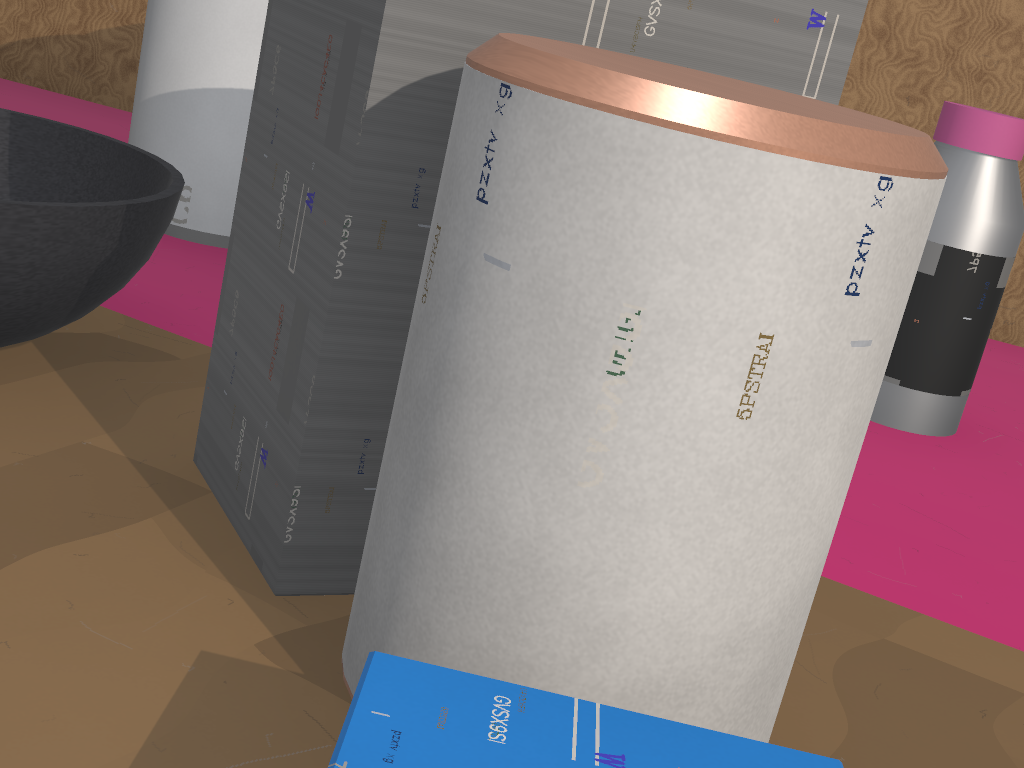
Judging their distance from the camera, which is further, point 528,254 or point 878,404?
point 878,404

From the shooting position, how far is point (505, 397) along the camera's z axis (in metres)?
0.190

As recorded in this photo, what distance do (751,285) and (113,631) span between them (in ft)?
0.410

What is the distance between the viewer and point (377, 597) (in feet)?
0.700

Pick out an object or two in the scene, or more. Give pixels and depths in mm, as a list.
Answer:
- bottle [957,273]: 454 mm

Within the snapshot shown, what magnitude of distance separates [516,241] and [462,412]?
0.086 feet

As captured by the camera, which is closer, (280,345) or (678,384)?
(678,384)

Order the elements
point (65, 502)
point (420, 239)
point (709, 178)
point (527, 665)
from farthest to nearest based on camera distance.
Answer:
point (65, 502) > point (420, 239) > point (527, 665) > point (709, 178)

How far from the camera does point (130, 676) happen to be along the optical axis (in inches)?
8.66

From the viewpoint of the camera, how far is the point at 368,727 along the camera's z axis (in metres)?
0.167

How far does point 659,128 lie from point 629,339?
2.8cm

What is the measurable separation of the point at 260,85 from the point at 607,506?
0.448 feet

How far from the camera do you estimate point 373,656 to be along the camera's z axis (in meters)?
0.184

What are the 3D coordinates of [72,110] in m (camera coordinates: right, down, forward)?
(-0.229, -0.142, 0.712)

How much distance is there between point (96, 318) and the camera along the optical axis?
391 mm

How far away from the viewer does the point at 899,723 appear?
0.263 meters

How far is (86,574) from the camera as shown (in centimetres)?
24.8

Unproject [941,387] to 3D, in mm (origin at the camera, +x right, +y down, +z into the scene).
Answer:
(147, 1, 467)
